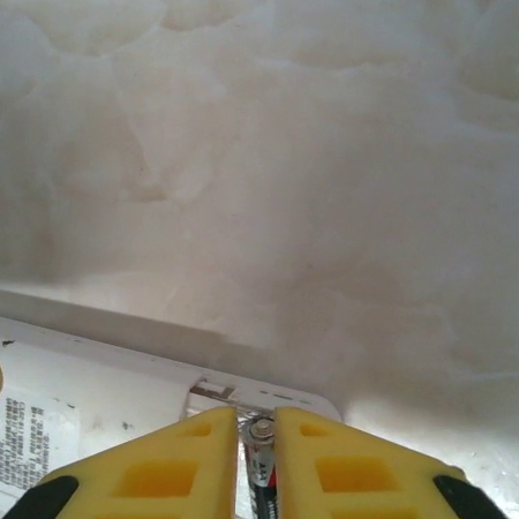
Right now, the battery at (262, 474) is 0.012m from the gripper tips.
